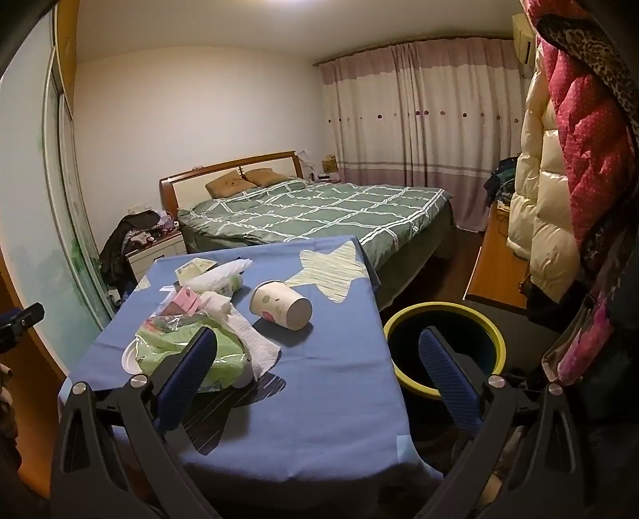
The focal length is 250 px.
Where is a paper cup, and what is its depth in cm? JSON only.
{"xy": [276, 302], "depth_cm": 36.6}
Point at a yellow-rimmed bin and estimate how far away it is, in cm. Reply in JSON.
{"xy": [469, 332], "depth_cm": 41.1}
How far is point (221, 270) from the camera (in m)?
0.464
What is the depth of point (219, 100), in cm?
227.7
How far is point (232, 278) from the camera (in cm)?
47.4
